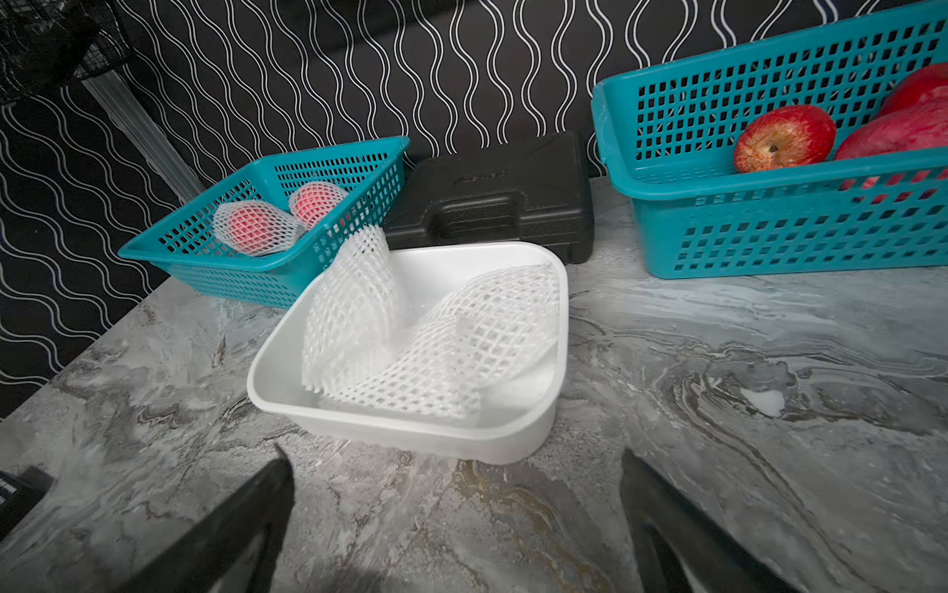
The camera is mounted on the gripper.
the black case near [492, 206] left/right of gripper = right
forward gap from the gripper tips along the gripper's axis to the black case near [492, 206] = 29.6 cm
